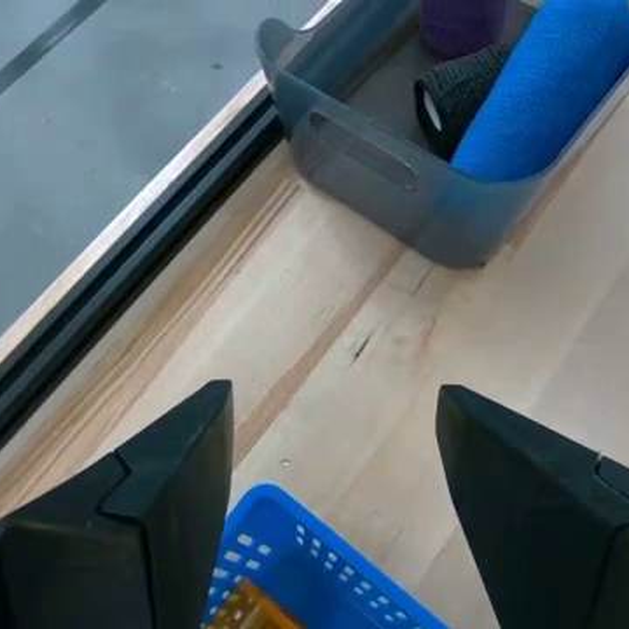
(1) Looking at the image, does the blue roll seen at <542, 88> sit to the right of the end effector? True or false?
Solution: true
(2) After a 10 cm push forward along its pointing axis, is the end effector still shy of the blue roll seen at <542, 88>? True or false?
Solution: true
(3) In the eye-in-hand camera, how far vertically is the blue roll seen at <542, 88> from the gripper's approach line in cm?
Solution: up 6.7
